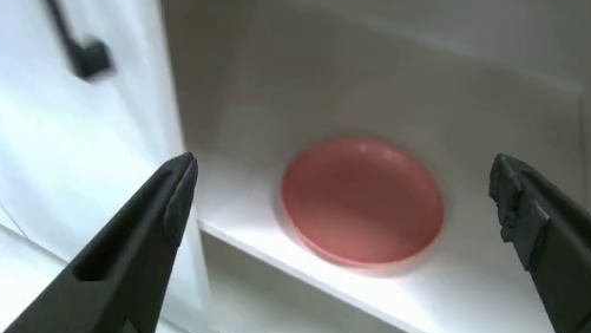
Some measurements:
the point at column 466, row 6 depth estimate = 0.577 metres.
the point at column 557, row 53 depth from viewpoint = 0.562 metres.
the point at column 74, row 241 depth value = 0.530 metres.
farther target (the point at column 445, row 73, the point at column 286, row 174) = The point at column 445, row 73.
